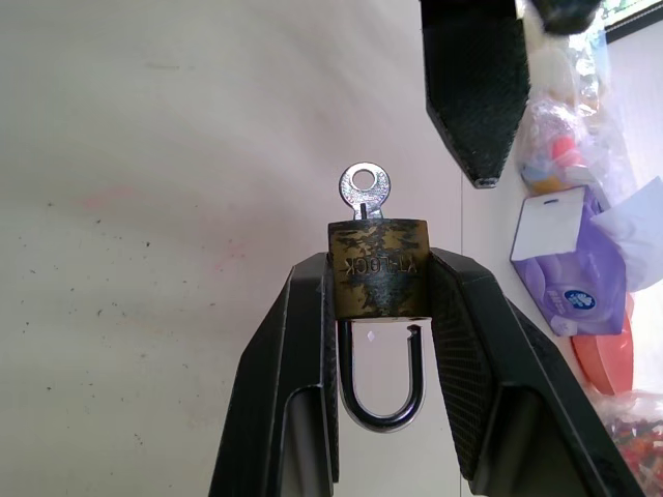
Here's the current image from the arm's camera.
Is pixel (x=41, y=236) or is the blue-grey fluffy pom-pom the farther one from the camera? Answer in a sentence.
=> I'd need a view that shows the blue-grey fluffy pom-pom, and this one doesn't.
Where in the image do you see a small silvery key, and how far from the camera (in centimetres)?
=> (x=365, y=191), 11.1 centimetres
